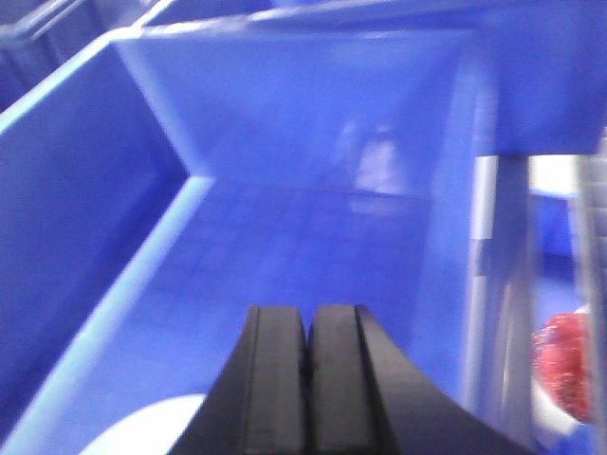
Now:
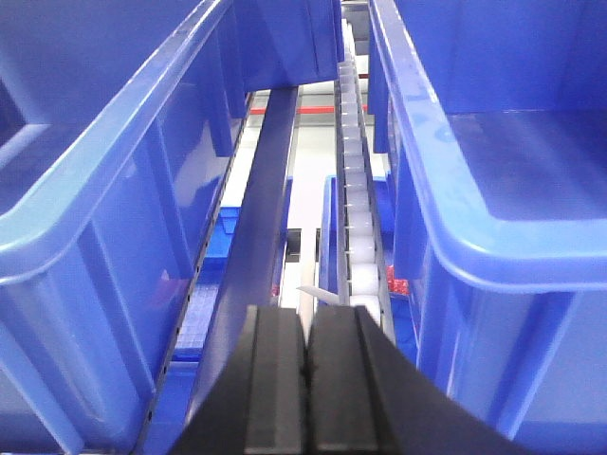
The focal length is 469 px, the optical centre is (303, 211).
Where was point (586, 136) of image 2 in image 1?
out of view
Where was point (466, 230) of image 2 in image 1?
out of view
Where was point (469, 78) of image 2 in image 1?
out of view
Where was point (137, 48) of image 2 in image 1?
[329, 116]
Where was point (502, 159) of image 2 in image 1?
out of view
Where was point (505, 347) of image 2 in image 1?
out of view
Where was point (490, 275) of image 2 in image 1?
out of view
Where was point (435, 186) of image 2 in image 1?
out of view
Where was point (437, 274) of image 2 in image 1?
out of view
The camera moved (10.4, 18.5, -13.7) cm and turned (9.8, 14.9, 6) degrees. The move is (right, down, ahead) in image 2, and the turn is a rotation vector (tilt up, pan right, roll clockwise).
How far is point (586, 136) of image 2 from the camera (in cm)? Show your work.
In image 1: out of view, so can't triangulate
Estimated depth ≈ 52.8 cm
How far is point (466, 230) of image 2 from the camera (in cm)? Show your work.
In image 1: out of view, so can't triangulate
Estimated depth ≈ 15.5 cm
